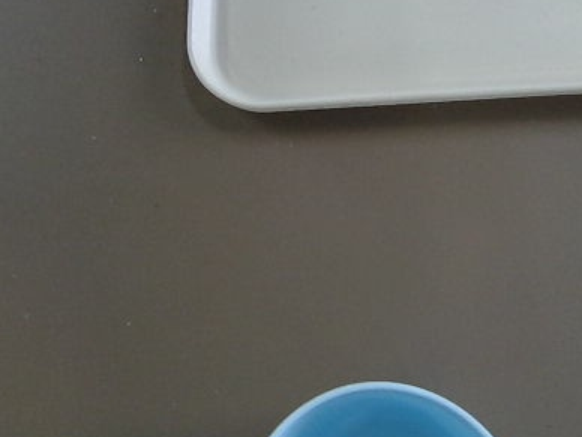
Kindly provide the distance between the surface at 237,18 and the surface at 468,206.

13 centimetres

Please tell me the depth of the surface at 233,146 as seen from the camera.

30 centimetres

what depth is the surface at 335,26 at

30 centimetres

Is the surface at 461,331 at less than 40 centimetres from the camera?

Yes

